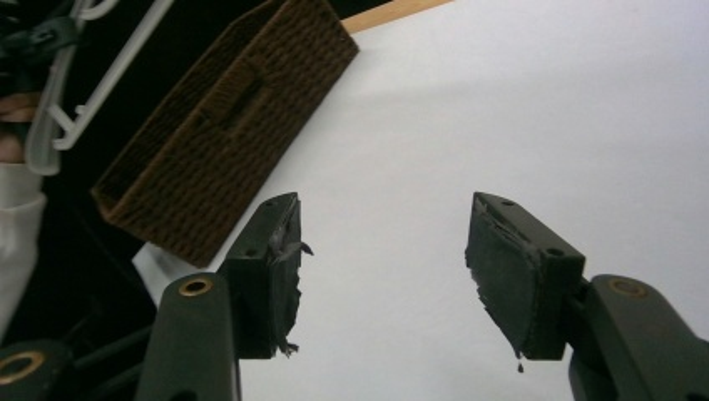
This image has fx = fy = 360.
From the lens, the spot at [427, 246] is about 256 millimetres away.
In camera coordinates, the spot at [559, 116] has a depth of 250 millimetres.
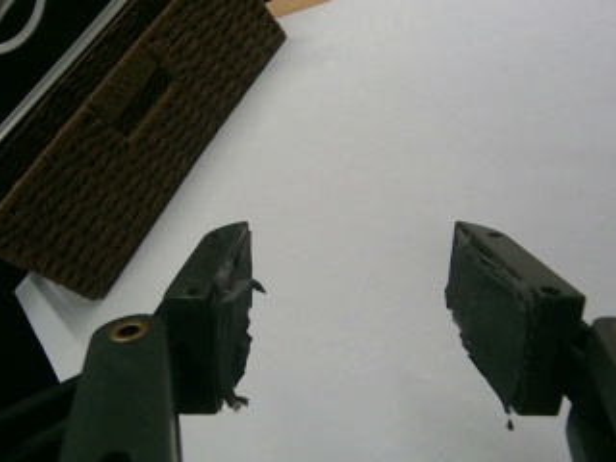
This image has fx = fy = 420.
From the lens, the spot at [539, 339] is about 69 millimetres away.
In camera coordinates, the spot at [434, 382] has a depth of 189 millimetres.
